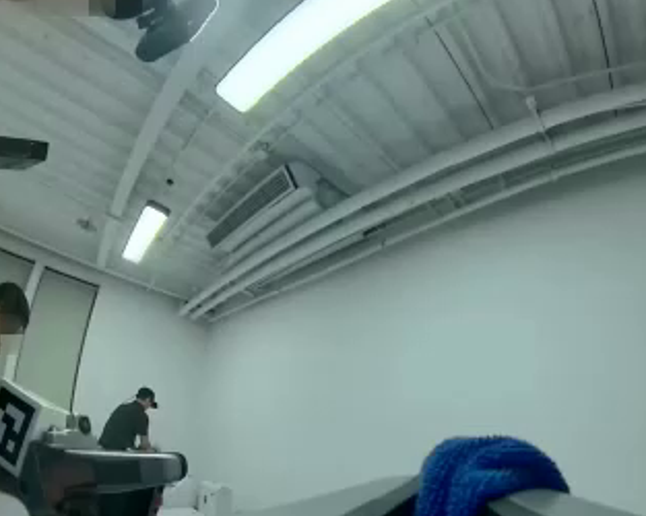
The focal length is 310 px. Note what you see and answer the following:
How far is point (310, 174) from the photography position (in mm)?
2268

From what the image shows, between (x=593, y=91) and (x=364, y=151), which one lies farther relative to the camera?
(x=364, y=151)

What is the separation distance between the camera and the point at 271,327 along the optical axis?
3.197m

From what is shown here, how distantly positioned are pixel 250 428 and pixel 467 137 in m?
3.034

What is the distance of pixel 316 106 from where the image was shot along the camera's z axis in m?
1.882

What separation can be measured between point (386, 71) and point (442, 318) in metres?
1.415

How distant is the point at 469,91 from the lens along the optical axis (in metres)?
1.550

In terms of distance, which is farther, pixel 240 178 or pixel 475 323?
pixel 240 178

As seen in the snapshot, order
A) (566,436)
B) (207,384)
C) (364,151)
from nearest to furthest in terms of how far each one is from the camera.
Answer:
(566,436), (364,151), (207,384)

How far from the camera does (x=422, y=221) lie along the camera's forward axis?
2.084m

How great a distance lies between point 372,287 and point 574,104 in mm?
1705

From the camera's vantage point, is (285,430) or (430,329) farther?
(285,430)

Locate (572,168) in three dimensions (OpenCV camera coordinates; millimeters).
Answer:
(1211, -535, 1257)

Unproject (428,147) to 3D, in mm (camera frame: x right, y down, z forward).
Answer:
(640, -744, 1960)

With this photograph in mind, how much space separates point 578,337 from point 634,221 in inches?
26.92

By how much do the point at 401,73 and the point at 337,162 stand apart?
0.784 metres

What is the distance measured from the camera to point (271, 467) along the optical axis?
236.7 cm

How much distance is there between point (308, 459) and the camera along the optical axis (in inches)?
80.94

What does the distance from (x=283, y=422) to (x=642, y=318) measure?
2.607 metres

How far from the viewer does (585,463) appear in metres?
0.776

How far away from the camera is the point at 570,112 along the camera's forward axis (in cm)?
107.0

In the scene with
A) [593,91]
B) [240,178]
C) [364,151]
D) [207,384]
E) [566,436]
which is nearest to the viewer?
[566,436]

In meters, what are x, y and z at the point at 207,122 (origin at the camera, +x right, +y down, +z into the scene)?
(-0.779, -0.878, 2.119)
